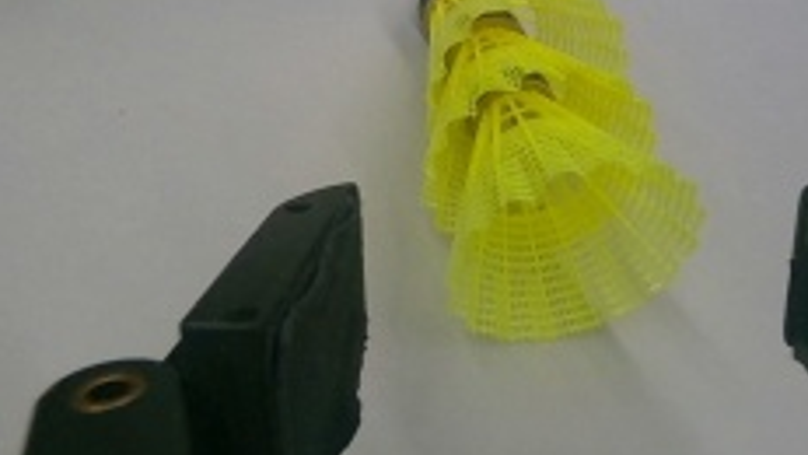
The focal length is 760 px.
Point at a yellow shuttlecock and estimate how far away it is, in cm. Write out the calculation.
Location: (568, 215)
Edges: (425, 175), (648, 115)
Span in pixels = sqrt((648 - 425)**2 + (175 - 115)**2) = 231 px
Actual span ~ 6.2 cm
Distance from the camera = focal length * actual span / span in pixels = 760 * 6.2 / 231 = 20.4 cm
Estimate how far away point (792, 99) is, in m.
0.306
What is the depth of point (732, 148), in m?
0.276
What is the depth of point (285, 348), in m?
0.069
